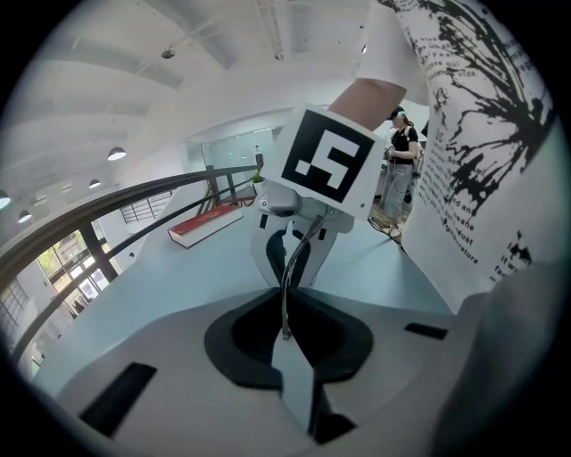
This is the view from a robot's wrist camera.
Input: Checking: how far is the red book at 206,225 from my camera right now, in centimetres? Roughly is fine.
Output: 44
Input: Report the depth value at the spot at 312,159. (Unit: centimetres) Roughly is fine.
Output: 9
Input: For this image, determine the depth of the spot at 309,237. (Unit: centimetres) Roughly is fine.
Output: 14
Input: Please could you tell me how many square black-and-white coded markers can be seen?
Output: Just one
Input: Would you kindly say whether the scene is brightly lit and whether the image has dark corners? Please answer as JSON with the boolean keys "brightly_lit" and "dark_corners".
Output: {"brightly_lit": true, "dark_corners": true}
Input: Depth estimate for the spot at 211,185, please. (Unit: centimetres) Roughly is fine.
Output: 319
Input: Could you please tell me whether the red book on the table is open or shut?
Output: The red book is shut.
